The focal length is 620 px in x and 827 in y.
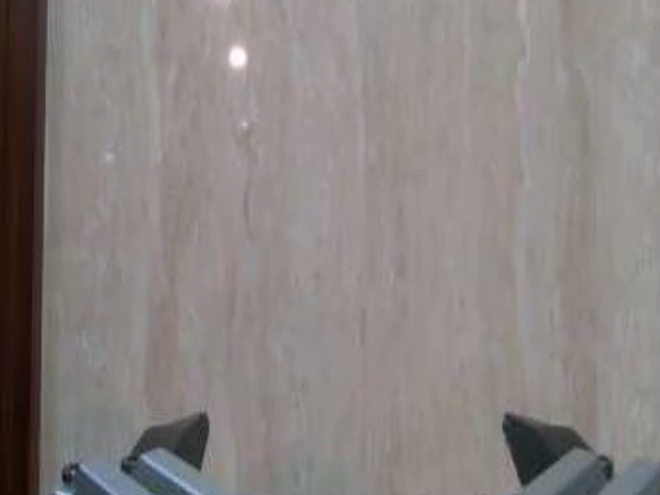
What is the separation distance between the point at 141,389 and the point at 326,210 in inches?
6.81

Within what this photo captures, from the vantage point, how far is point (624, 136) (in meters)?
0.515

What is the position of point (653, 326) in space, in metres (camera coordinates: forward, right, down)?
(0.512, 0.267, 0.048)

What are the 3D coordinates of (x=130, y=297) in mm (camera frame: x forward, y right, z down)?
(469, -149, 28)

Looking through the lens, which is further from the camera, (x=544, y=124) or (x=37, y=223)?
(x=544, y=124)

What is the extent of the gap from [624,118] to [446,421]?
240mm

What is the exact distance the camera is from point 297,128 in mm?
486

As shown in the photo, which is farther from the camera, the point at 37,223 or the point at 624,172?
the point at 624,172

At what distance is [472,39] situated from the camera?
50.4 centimetres

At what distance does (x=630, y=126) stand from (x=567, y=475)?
1.411 feet

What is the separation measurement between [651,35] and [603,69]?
0.049m

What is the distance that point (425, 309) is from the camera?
1.617 feet

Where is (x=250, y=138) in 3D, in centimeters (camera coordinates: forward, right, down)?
(48.2, -6.1, -6.4)

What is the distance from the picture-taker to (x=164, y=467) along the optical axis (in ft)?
0.492

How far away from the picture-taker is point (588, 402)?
504 millimetres

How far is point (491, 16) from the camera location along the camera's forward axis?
506 mm

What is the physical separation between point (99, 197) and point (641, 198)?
0.435 metres

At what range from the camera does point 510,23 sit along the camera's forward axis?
508mm

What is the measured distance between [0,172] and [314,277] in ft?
0.770

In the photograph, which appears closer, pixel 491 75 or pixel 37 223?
pixel 37 223

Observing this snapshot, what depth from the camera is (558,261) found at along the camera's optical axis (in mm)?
505
